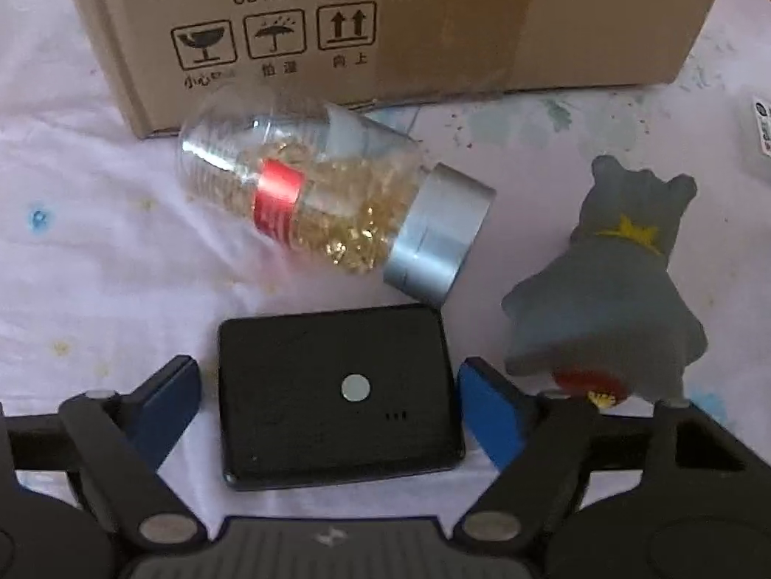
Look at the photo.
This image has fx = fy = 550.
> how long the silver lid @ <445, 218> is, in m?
0.036 m
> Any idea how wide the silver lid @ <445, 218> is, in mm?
18 mm
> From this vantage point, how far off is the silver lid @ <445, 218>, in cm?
14.1 cm
